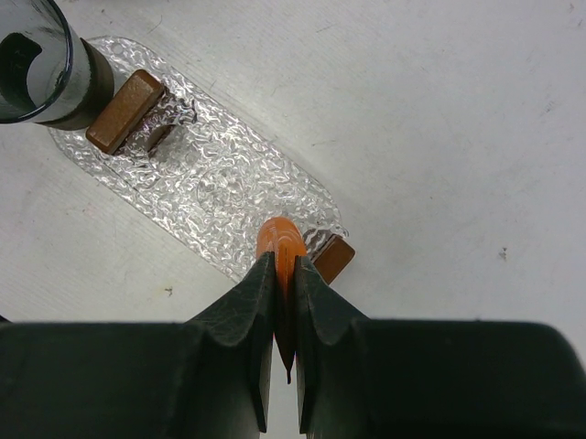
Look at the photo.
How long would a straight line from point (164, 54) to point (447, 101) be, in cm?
25.4
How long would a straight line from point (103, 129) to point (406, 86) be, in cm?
25.0
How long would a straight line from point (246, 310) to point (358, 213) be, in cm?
25.4
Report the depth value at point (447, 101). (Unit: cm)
32.5
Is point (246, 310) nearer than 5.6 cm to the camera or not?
no
